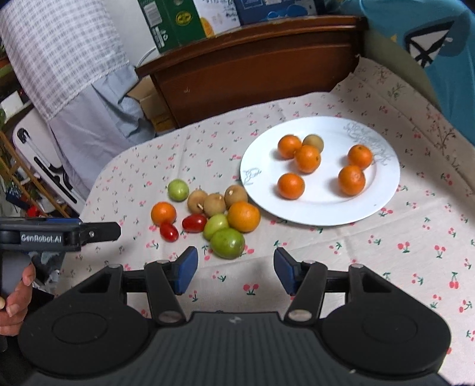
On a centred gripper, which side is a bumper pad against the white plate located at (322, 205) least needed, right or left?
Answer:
left
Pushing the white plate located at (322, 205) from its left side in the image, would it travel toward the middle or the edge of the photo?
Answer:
the edge
